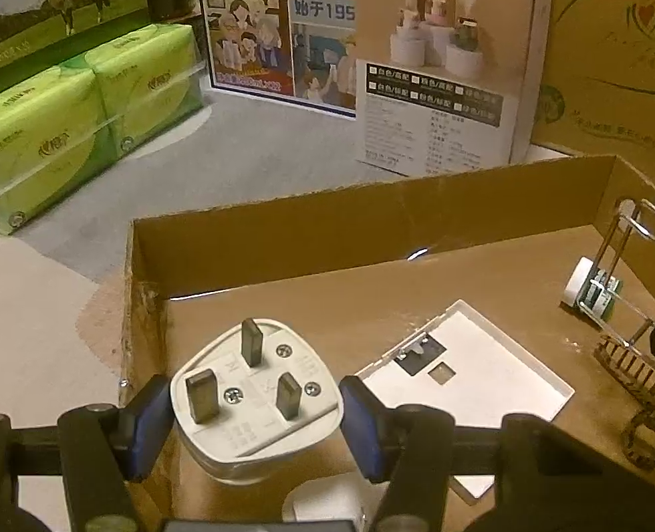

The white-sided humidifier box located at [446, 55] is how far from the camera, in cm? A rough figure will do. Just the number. 32
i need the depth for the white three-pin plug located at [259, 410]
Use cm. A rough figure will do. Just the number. 14
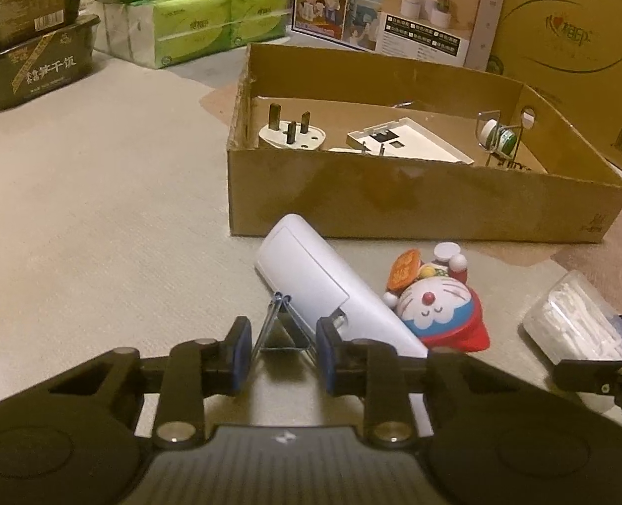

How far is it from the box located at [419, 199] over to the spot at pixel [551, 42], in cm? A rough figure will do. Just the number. 43
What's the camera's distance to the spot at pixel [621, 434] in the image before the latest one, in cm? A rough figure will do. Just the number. 23
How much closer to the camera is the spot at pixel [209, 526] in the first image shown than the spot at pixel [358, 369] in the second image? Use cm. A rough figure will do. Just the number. 4
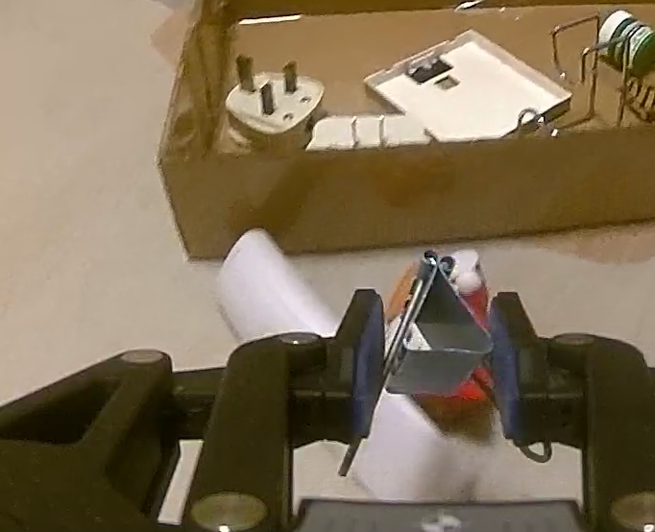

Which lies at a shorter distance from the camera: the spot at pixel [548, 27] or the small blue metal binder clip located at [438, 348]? small blue metal binder clip located at [438, 348]
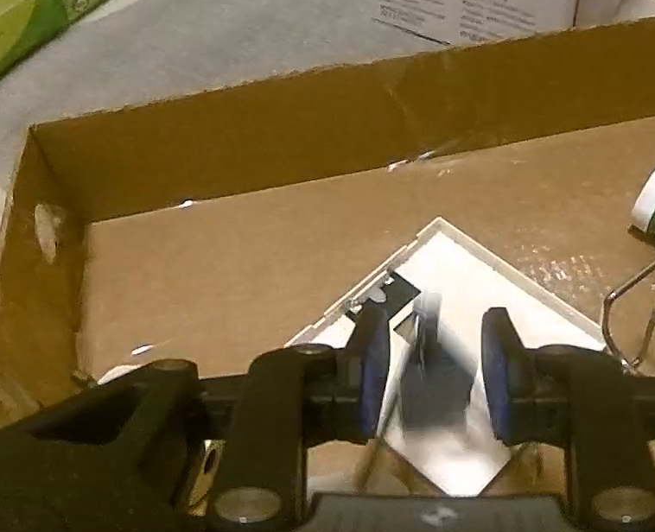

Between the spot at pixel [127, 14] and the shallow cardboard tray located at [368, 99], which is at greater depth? spot at pixel [127, 14]
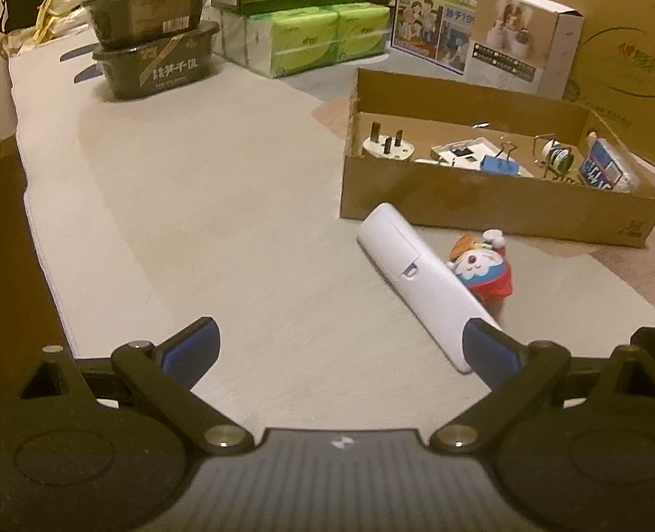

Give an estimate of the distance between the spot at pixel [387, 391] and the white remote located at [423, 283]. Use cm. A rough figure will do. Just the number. 8
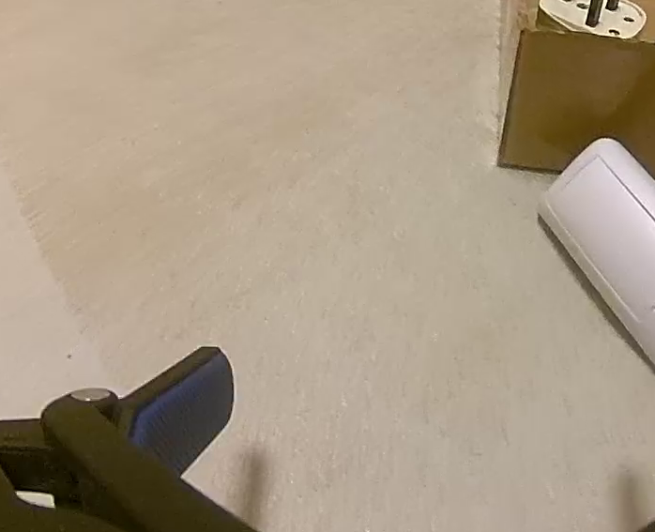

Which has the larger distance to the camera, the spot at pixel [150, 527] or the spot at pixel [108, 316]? spot at pixel [108, 316]
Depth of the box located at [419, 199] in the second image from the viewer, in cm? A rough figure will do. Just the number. 22
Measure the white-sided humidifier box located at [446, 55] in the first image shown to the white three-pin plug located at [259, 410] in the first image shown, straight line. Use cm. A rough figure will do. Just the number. 29
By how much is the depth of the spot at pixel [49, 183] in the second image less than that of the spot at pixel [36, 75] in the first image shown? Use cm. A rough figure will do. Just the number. 12
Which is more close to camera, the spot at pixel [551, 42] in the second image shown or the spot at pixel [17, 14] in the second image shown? spot at pixel [17, 14] in the second image shown
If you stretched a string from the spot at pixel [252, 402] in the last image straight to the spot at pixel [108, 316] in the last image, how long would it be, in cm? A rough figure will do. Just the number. 6
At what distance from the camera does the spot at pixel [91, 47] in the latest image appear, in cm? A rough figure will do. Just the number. 33
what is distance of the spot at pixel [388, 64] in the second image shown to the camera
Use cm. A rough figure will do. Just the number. 35
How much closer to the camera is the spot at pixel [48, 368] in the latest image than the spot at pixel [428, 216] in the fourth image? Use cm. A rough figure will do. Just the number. 6
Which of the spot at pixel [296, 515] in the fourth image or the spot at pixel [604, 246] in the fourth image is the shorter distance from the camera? spot at pixel [296, 515] in the fourth image
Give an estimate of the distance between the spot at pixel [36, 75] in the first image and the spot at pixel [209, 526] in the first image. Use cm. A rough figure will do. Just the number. 44
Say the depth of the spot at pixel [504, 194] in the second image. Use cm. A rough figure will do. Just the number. 22
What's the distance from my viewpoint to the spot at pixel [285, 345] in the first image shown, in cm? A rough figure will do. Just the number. 16
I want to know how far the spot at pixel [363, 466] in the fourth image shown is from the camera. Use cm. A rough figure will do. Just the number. 21
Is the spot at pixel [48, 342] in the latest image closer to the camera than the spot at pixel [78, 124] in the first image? Yes
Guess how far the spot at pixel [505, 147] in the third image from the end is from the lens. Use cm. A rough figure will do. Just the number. 30
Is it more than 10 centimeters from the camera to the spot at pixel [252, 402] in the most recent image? Yes
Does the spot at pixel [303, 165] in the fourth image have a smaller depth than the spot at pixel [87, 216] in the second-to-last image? Yes
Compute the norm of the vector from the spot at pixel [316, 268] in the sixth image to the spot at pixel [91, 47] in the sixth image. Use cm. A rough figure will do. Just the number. 18
